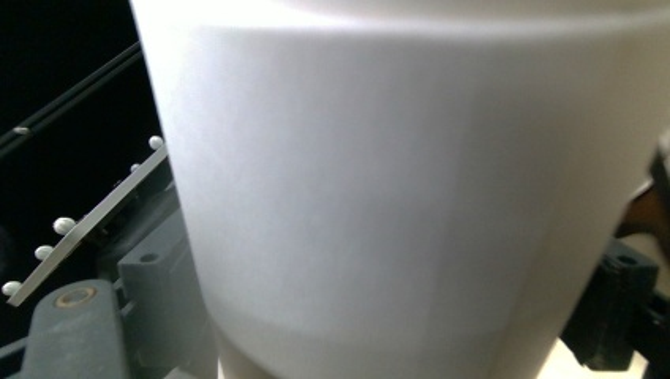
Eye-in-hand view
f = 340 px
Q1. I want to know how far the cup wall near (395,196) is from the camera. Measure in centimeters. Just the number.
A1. 4.8

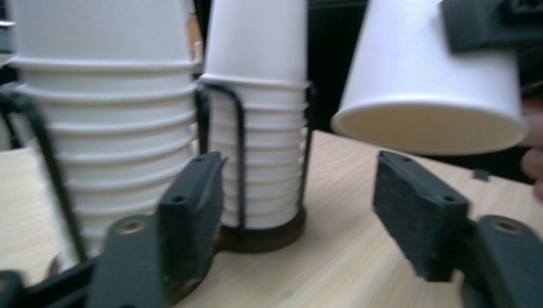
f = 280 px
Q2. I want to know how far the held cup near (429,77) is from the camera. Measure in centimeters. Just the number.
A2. 11.0

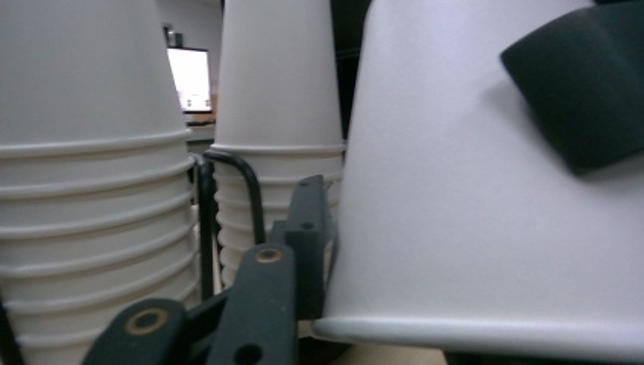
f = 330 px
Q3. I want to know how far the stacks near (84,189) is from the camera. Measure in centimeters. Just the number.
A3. 11.8

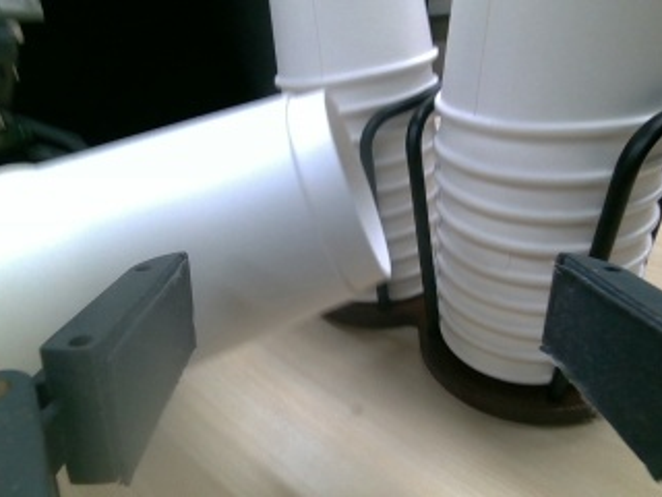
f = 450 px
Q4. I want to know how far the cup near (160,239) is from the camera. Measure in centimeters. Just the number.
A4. 11.8

